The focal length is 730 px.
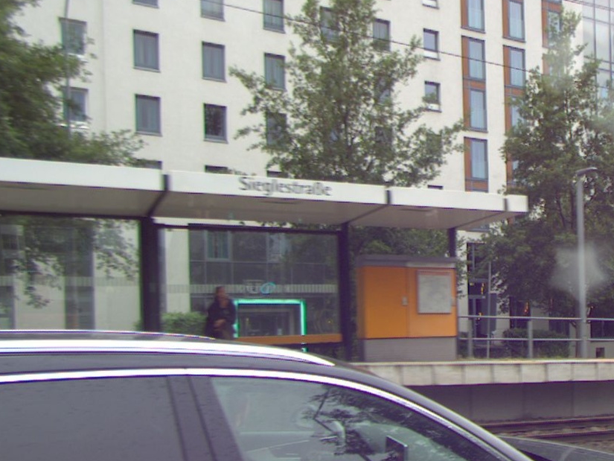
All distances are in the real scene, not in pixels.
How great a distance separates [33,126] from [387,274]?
12515 mm

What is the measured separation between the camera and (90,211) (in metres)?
13.4

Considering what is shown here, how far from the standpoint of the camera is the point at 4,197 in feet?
41.3

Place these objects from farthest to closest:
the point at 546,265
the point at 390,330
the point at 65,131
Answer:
the point at 546,265
the point at 65,131
the point at 390,330

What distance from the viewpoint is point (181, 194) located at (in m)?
12.1

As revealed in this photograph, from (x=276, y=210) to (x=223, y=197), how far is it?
5.12ft

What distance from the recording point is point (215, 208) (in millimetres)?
13308

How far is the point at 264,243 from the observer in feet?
116

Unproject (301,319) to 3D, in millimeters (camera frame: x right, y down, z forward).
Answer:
(-202, 3859, 33606)

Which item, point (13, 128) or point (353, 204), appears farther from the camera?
point (13, 128)

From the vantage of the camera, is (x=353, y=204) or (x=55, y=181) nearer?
(x=55, y=181)

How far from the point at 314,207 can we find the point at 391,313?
8.75 ft

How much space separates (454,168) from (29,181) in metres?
31.2

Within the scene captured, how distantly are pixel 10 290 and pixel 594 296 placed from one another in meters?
29.5

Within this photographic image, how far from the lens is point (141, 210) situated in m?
13.4

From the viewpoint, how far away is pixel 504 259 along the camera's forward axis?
2749cm

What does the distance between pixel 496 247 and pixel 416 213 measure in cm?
1510

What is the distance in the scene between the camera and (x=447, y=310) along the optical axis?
48.4ft

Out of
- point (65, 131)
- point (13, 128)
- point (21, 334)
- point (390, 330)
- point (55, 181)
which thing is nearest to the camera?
point (55, 181)

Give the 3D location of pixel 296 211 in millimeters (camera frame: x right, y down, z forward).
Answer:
(-139, -323, 13801)

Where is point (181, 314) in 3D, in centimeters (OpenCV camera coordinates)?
(-477, 321, 2991)

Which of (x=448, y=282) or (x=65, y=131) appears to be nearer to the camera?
(x=448, y=282)

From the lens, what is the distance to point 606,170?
2778 centimetres
